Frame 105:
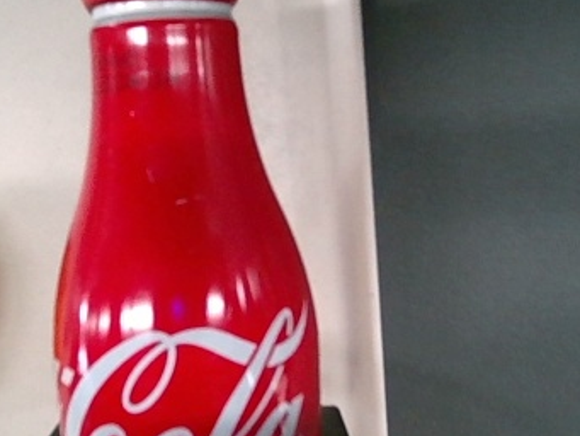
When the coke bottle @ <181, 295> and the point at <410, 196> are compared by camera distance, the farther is the point at <410, 196>.
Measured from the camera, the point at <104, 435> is 106 millimeters away.
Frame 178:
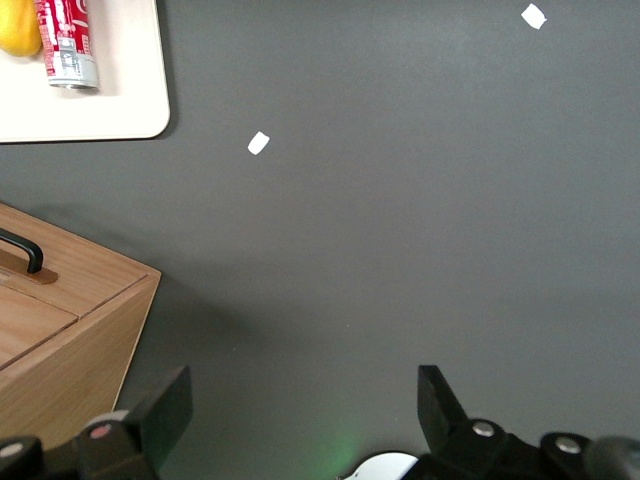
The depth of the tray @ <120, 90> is 501 millimeters.
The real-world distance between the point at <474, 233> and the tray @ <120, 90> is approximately 512 millimeters.
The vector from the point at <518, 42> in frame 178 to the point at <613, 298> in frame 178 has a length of 382 millimeters.
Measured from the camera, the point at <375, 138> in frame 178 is 507 millimeters away.
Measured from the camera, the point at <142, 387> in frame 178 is 615 millimeters away.
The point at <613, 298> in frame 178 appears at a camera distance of 551 millimeters.
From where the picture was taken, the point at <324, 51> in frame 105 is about 206 millimeters away.
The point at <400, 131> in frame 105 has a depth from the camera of 213 millimeters.
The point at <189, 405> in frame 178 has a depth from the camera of 138 millimeters.
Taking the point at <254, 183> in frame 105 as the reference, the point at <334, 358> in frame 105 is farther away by 109 millimeters.
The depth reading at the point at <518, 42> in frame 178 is 473 millimeters.
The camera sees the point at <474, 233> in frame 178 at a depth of 534 millimeters.
